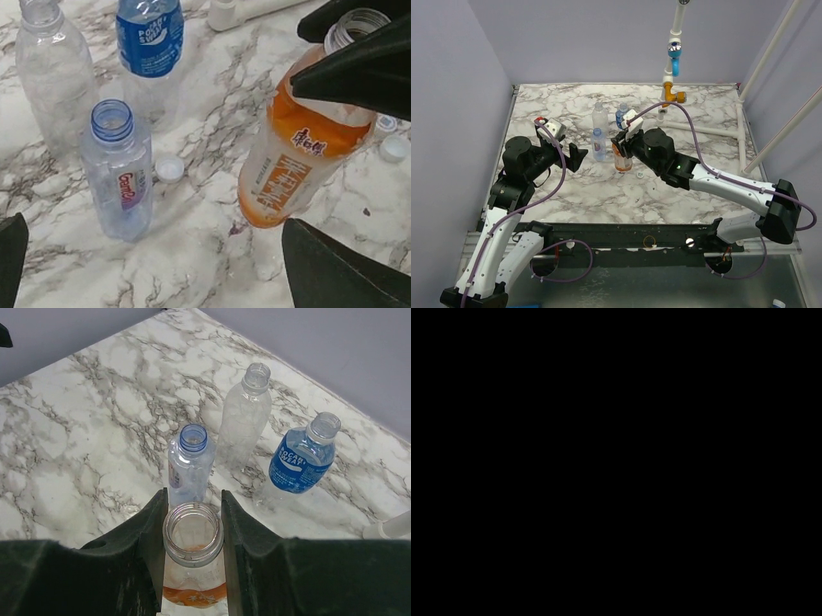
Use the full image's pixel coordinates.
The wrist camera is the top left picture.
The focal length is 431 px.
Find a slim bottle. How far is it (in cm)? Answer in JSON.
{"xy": [117, 169], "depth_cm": 31.8}
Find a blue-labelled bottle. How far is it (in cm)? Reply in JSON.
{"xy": [150, 27], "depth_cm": 37.7}
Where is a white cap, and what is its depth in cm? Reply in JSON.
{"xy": [168, 167], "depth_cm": 48.9}
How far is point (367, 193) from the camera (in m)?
0.487
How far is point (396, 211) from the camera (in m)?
0.478
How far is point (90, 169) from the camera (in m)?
0.330
